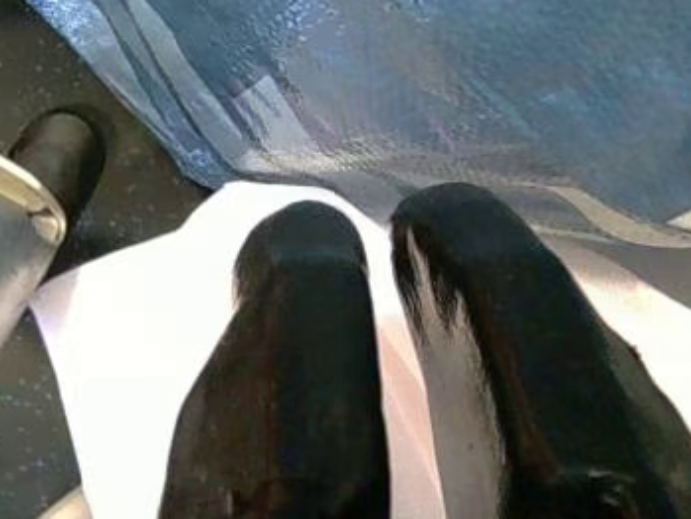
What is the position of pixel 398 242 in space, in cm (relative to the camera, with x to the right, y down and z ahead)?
(0.6, -0.2, 10.2)

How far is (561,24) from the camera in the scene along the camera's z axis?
0.546 feet

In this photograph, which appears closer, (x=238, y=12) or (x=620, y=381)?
(x=620, y=381)

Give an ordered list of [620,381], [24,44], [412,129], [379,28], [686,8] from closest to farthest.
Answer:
[620,381], [686,8], [379,28], [412,129], [24,44]

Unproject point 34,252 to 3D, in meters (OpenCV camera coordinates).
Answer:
(-0.132, -0.003, 0.331)

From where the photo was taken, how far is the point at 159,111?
1.233 ft

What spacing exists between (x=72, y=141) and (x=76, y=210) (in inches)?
2.18

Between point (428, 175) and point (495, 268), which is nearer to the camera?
point (495, 268)

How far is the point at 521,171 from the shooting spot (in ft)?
0.73

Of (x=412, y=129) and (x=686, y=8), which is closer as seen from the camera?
(x=686, y=8)

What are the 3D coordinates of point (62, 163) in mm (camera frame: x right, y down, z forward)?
(-218, -73, 596)

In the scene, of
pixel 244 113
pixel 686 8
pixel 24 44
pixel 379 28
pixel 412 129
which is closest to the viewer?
pixel 686 8

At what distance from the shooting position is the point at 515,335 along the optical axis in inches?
2.73

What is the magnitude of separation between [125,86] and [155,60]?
7.0 cm

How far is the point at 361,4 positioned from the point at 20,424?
0.63m

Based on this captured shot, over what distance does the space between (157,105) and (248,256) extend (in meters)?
0.30

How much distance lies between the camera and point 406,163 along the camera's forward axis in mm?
261

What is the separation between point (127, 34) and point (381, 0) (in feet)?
0.56

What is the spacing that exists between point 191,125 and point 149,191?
12.16 inches

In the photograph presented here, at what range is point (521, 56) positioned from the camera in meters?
0.18

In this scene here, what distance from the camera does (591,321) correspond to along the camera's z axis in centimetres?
7.3

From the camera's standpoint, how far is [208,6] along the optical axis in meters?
0.24

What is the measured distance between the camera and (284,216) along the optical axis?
0.300ft
